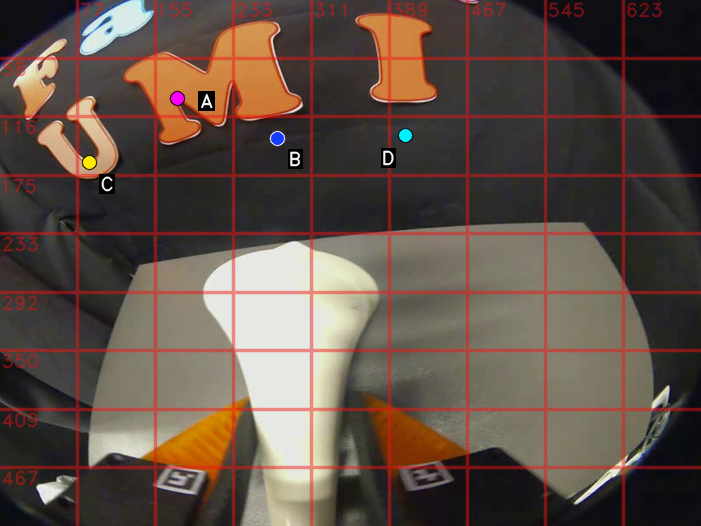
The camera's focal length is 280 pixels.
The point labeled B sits 672 millimeters from the camera.
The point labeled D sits 729 millimeters from the camera.
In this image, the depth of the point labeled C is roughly 520 millimeters.
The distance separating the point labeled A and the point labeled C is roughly 406 millimeters.
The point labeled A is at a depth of 481 millimeters.
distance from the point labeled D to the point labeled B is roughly 368 millimeters
